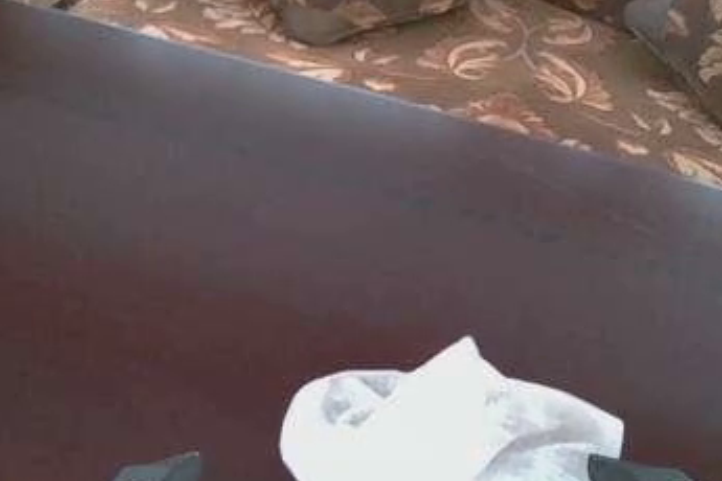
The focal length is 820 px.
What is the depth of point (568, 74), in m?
1.14
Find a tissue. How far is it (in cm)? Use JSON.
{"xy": [432, 429], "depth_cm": 26.7}
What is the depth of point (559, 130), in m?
1.04
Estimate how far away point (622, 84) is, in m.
1.14
